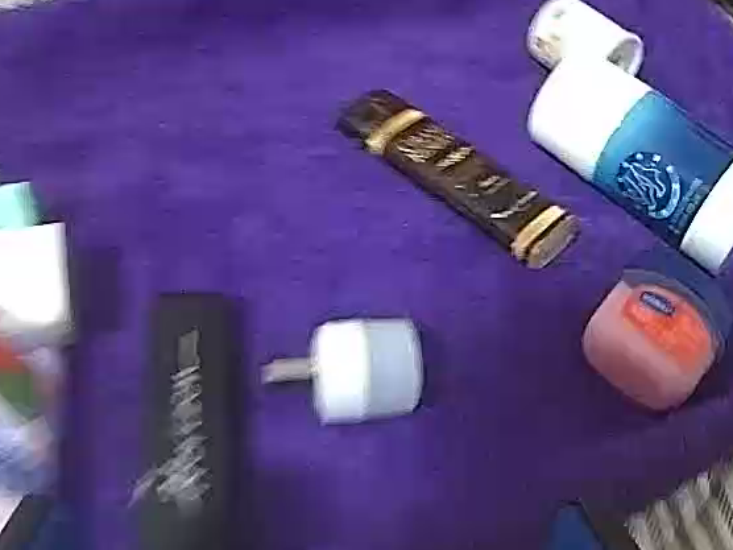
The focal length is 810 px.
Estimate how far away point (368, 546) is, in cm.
14.3
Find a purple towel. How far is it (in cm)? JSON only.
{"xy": [198, 69], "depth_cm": 27.0}
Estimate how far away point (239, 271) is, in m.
0.222
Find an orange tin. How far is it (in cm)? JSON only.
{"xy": [653, 326], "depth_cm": 19.2}
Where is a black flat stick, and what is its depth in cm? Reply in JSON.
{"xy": [191, 438], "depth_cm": 17.9}
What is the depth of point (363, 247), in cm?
22.9
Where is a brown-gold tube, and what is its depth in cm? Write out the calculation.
Pixel: (468, 181)
Edges: (349, 105), (565, 251)
Apparent span = √((565 − 349)² + (251 − 105)²) = 261 px
Real span ≈ 8.1 cm
Depth = focal length × real span / apparent span = 810 × 8.1 / 261 = 25.1 cm
